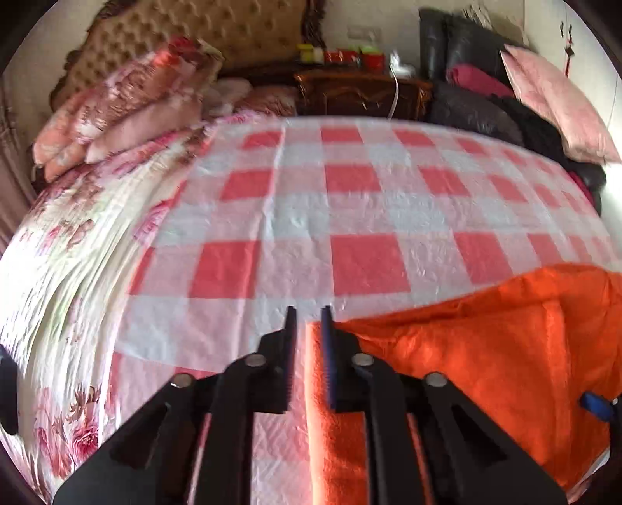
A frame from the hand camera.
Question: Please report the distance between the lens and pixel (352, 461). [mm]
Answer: The depth of pixel (352, 461) is 90 mm.

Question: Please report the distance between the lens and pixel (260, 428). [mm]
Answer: The depth of pixel (260, 428) is 118 mm.

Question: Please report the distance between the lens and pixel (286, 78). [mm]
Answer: The depth of pixel (286, 78) is 967 mm.

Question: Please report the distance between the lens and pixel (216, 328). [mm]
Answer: The depth of pixel (216, 328) is 159 mm.

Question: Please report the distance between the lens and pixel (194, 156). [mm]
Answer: The depth of pixel (194, 156) is 569 mm.

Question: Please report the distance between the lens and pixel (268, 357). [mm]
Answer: The depth of pixel (268, 357) is 82 mm.

